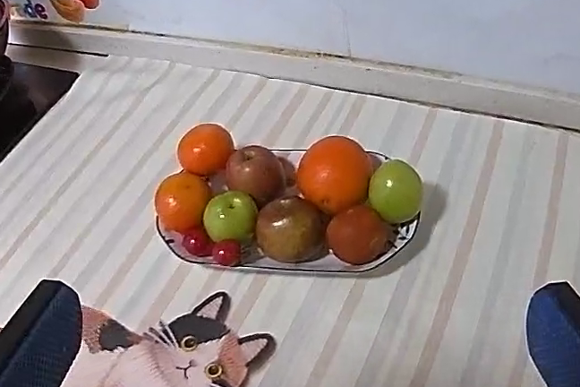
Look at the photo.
In terms of width, is the green fruit located at [397, 190] smaller than 3 in? Answer yes or no.
Answer:
yes
So in this shot, is the green fruit located at [397, 190] right or left of the plate located at [253, 262]?
Answer:
right
In the image, to move the green fruit located at [397, 190] to the plate located at [253, 262], is the direction down or up?
Answer:
down
